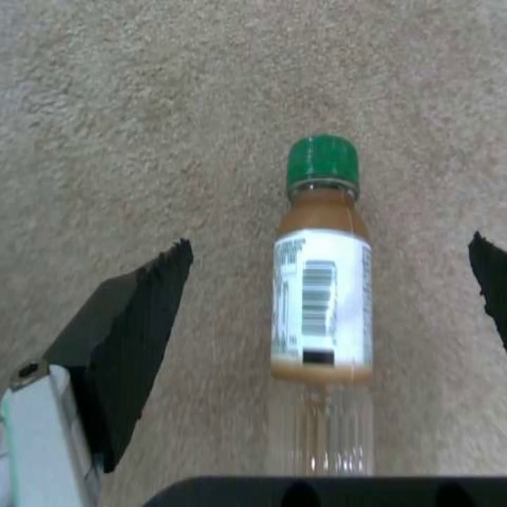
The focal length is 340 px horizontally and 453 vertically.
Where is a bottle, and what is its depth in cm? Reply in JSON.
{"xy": [321, 319], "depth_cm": 15.0}
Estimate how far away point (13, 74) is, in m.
0.200
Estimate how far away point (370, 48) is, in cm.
22.9
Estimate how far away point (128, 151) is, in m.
0.201
